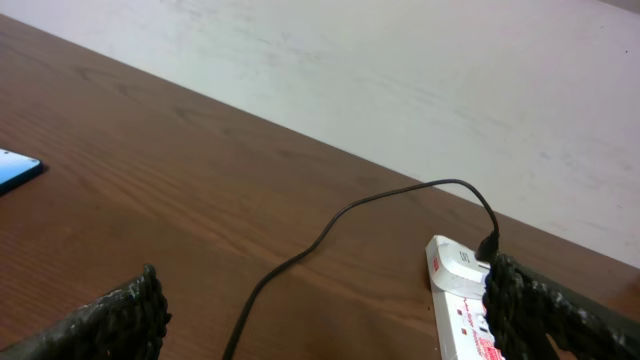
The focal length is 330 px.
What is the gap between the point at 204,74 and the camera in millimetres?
626

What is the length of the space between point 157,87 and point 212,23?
0.156m

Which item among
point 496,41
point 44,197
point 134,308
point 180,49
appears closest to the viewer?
point 134,308

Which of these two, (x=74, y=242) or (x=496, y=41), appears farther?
(x=496, y=41)

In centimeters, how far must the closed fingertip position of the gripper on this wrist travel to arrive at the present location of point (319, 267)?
25.6

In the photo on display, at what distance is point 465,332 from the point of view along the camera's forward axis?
0.297m

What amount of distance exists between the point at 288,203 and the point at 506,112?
15.73 inches

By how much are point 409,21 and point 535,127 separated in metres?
0.275

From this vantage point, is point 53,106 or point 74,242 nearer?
point 74,242

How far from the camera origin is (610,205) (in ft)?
1.848

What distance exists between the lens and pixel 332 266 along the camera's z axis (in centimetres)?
35.2

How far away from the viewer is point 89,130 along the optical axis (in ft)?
1.385

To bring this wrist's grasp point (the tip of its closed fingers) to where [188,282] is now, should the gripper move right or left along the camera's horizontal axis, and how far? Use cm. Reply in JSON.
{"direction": "left", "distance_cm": 11.1}

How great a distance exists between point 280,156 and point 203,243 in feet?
0.762

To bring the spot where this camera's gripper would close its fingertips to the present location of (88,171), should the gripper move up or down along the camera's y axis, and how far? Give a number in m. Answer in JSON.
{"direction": "up", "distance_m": 0.042}

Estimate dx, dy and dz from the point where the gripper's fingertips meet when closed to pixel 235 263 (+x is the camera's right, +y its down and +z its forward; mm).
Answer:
(-78, 47, 218)

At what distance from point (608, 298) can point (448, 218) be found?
24.2cm

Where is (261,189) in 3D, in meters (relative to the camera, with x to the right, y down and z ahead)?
(-0.074, 0.015, 0.432)

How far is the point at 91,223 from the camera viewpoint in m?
0.299

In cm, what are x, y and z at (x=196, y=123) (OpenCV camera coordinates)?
(-19.8, -9.0, 53.2)

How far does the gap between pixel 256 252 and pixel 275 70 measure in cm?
37.8

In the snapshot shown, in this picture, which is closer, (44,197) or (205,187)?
(44,197)

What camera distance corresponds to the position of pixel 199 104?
0.595 metres

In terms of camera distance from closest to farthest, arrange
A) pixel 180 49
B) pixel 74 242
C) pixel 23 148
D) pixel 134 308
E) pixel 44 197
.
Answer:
pixel 134 308 → pixel 74 242 → pixel 44 197 → pixel 23 148 → pixel 180 49

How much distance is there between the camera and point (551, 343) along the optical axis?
2.55 inches

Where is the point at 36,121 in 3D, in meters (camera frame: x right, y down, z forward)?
(-0.352, -0.071, 0.403)

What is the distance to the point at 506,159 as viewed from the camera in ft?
1.876
